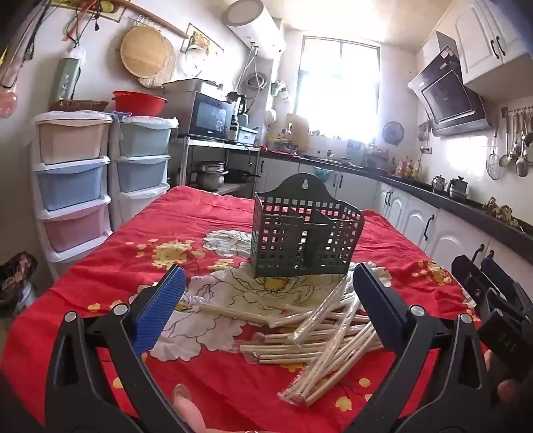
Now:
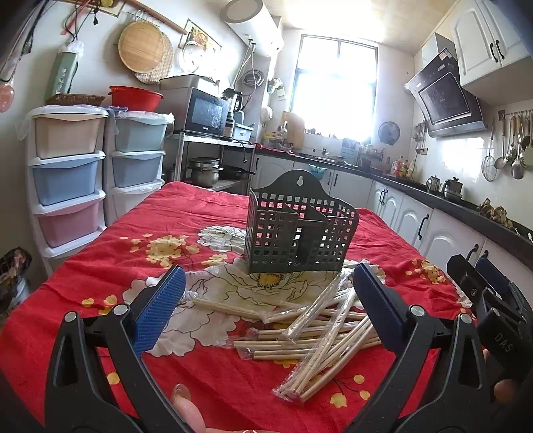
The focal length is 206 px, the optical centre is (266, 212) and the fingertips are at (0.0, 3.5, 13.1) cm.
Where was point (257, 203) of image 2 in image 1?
[262, 207]
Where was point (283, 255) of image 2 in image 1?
[289, 259]
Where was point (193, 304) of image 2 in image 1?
[199, 309]
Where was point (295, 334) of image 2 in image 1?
[302, 338]
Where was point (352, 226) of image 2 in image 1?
[358, 229]
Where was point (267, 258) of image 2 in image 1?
[273, 262]
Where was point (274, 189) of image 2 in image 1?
[279, 192]
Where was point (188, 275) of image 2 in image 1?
[193, 279]
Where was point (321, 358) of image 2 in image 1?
[327, 362]
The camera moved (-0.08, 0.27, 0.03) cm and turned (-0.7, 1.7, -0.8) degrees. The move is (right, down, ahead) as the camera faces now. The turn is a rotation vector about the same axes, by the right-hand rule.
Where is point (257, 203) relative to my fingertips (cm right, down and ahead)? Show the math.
Match in image 1: (262, 207)
Lens distortion: small
With the camera's turn undone = (262, 207) rotated by (0.7, -1.7, 0.8) degrees = (256, 204)
Disparity in x = 256 − 257 = -1 px, too small to triangulate
Estimated depth ≈ 28.1 cm
Right of the camera = (x − centre x) × depth ÷ focal length = (257 − 266) × 28.1 ÷ 206 = -1.2 cm
Down from the camera = (y − centre y) × depth ÷ focal length = (203 − 212) × 28.1 ÷ 206 = -1.2 cm
From the fingertips = (right, down, depth) − fingertips = (-1.2, -1.2, 28.1) − (0.0, 3.5, 13.1) = (-1.2, -4.7, 15.0) cm
Between the fingers? no
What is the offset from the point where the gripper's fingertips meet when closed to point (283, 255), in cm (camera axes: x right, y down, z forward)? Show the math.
Match in image 1: (289, 259)
Lens distortion: small
With the camera's turn undone = (289, 259) rotated by (0.7, -1.7, 0.8) degrees = (282, 257)
Disparity in y = 257 − 255 = 2 px, too small to triangulate
Estimated depth ≈ 31.4 cm
Right of the camera ≈ 2.7 cm
Down from the camera ≈ 6.7 cm
From the fingertips = (right, down, depth) − fingertips = (2.7, 6.7, 31.4) − (0.0, 3.5, 13.1) = (2.7, 3.2, 18.3) cm
Between the fingers? no
